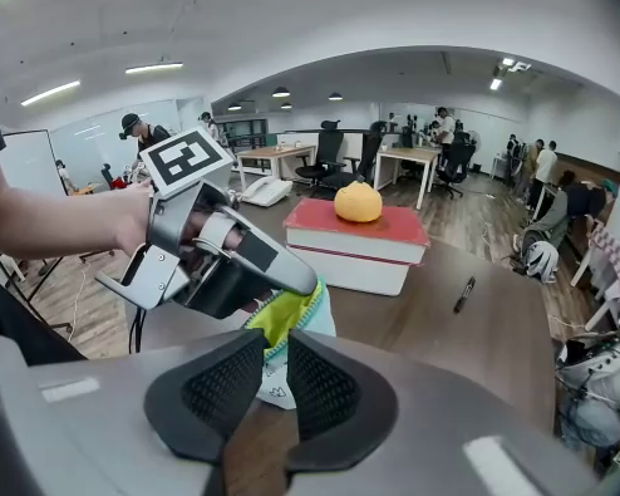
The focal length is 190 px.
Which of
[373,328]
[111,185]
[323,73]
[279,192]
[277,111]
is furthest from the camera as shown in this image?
[277,111]

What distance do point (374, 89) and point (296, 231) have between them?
550.7 centimetres

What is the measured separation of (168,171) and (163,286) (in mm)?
91

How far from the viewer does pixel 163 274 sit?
0.378 ft

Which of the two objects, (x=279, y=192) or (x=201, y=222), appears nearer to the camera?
(x=201, y=222)

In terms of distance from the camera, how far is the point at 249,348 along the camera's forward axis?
0.087 metres

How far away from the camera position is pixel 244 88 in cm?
324.9

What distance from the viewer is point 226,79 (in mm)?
3245

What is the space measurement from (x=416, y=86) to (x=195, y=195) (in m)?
5.827

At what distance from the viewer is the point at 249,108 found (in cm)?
472.1

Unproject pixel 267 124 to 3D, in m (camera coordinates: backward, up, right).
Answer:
(-4.976, 3.730, -1.158)

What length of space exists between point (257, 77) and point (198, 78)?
2.004 m

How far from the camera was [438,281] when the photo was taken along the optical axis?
0.433 metres

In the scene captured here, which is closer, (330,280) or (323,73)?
(330,280)

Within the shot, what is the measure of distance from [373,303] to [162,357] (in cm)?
38.8

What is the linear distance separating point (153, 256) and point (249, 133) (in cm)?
603.3

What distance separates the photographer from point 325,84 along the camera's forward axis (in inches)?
159.35

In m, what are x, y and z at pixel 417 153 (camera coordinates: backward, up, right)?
(-2.684, 1.445, 1.738)

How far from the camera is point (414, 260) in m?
0.344

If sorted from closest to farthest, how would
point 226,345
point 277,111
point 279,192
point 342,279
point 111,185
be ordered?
point 226,345, point 342,279, point 279,192, point 111,185, point 277,111

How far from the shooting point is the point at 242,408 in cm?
8.1

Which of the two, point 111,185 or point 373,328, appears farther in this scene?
point 111,185

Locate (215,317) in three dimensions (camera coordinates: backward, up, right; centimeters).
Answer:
(-17.0, -7.2, -9.4)
